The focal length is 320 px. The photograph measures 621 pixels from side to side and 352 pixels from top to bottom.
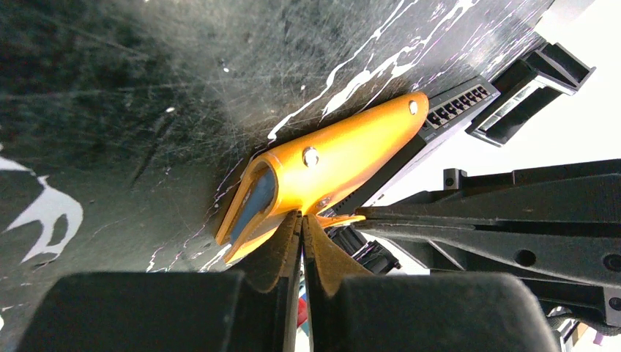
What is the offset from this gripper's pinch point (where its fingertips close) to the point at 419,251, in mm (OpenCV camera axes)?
(74, 28, 49)

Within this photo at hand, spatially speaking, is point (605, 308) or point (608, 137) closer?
point (605, 308)

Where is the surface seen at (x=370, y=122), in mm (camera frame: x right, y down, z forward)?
(28, -24, 135)

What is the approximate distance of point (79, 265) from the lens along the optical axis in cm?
8.2

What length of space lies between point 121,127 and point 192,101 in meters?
0.013

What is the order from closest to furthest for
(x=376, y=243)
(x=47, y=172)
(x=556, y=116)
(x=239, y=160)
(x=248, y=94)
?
(x=47, y=172) < (x=248, y=94) < (x=239, y=160) < (x=376, y=243) < (x=556, y=116)

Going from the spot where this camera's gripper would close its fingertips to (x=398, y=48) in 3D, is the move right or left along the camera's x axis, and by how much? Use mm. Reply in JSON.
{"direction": "right", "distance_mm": 34}

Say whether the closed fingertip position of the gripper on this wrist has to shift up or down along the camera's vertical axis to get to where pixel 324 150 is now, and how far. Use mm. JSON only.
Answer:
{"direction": "up", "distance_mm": 28}

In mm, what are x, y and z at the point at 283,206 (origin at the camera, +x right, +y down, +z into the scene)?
(-8, 10, 112)

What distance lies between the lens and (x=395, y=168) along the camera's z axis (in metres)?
0.199

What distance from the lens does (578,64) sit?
0.450 m

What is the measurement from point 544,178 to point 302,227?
0.140m

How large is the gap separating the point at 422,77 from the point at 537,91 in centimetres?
50.5

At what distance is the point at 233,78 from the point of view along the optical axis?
63 millimetres

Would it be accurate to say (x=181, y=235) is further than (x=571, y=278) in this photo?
No

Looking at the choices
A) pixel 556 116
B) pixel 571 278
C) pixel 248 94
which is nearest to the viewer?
pixel 248 94

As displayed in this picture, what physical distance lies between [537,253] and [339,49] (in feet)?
0.459

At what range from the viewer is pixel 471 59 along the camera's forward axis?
205 millimetres

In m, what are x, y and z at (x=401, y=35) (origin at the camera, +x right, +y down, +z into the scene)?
(0.031, -0.046, 0.100)

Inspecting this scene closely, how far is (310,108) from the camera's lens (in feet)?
0.325

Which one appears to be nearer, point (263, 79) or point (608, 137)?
point (263, 79)

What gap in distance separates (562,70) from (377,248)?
404 mm

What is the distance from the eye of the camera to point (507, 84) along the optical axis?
0.421 metres

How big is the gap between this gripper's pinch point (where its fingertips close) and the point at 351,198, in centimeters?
9.1

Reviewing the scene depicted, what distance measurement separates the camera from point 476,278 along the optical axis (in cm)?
3.3

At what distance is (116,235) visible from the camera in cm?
8.2

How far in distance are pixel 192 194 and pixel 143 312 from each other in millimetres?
65
